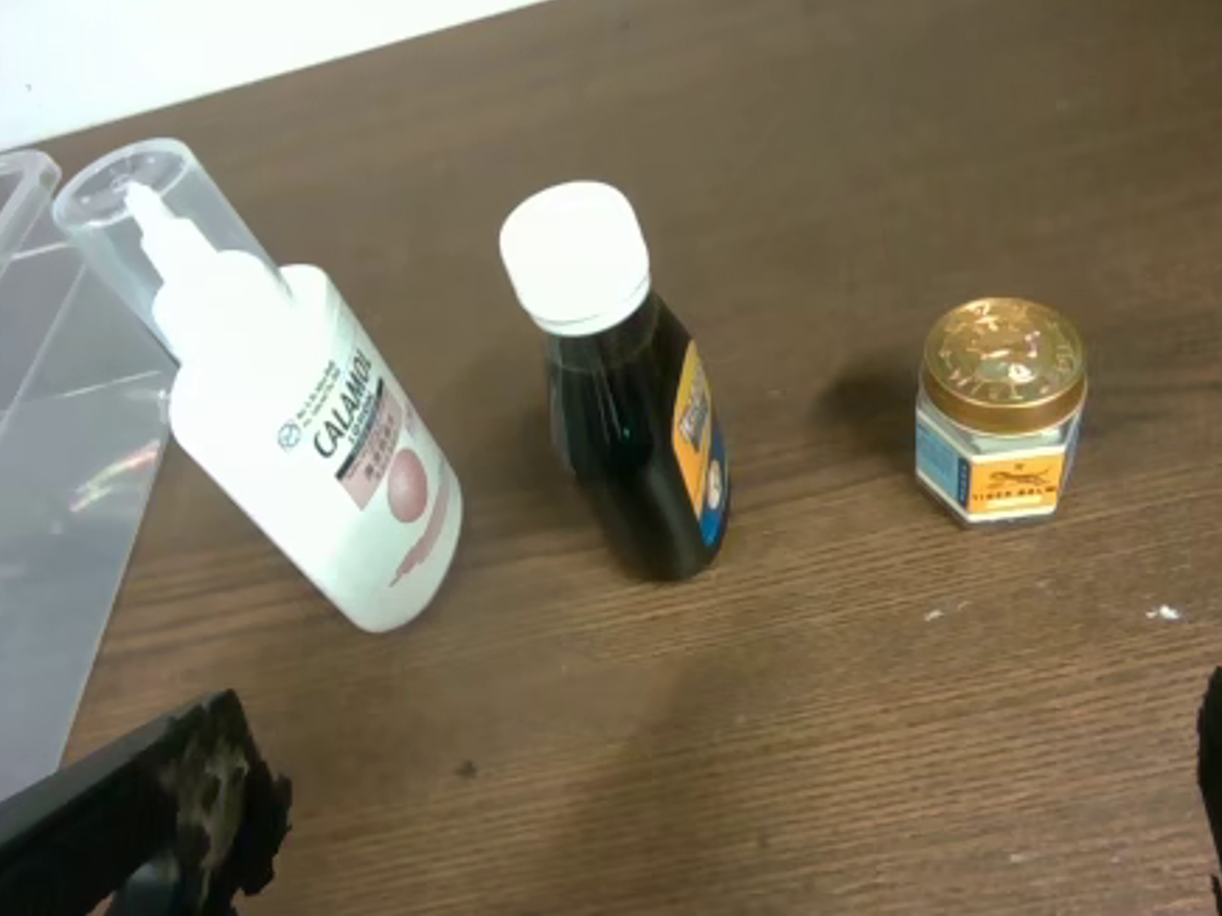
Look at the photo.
How about the container at (x=998, y=400), does it exceed 2 centimetres across?
1: Yes 2: No
1
how long is the container at (x=998, y=400)
1: 3.3 centimetres 2: 5.9 centimetres
2
What gripper opening do I need for the white-capped bottle at (x=293, y=414)?
1: 5.2 centimetres 2: 8.2 centimetres
1
What is the true length of the white-capped bottle at (x=293, y=414), not its size in pixels?
1: 1.7 centimetres 2: 3.5 centimetres 3: 14.0 centimetres 4: 7.0 centimetres
3
depth from camera for the container at (x=998, y=400)
1: 46.0 centimetres 2: 10.2 centimetres 3: 4.8 centimetres 4: 21.7 centimetres
4
What's the distance to the white-capped bottle at (x=293, y=414) from the camera position?
1: 9.9 centimetres 2: 44.7 centimetres 3: 21.1 centimetres 4: 4.7 centimetres
3
